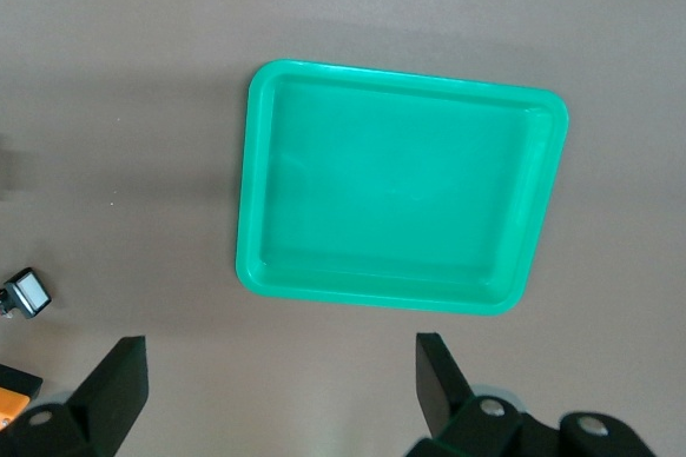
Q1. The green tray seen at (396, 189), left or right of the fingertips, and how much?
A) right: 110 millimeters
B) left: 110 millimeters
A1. A

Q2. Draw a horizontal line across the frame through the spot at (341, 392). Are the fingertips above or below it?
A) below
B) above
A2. B

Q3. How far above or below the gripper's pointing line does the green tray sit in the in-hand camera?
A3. up: 4 millimeters

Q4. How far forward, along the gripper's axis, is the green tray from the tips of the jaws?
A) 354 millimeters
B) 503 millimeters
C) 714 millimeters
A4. A

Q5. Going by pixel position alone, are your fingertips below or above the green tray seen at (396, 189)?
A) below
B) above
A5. A

